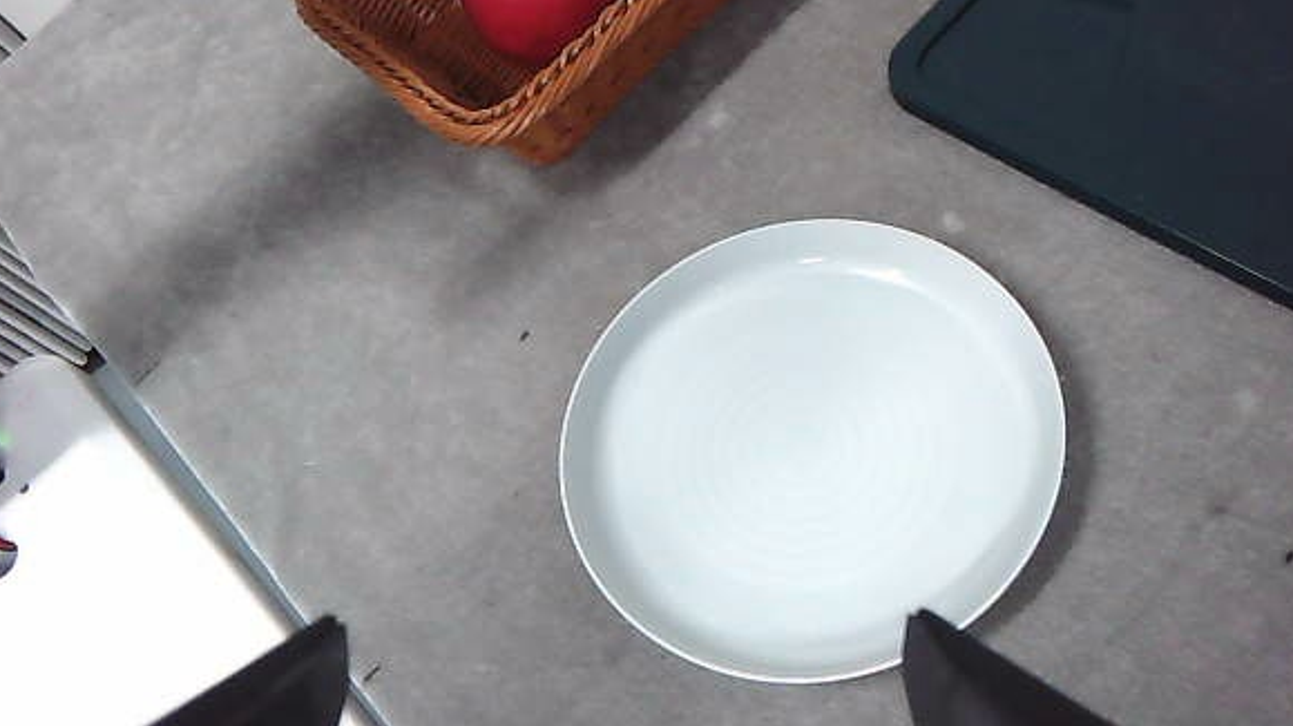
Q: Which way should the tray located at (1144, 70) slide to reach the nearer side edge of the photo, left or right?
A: right
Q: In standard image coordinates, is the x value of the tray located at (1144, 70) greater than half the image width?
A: yes
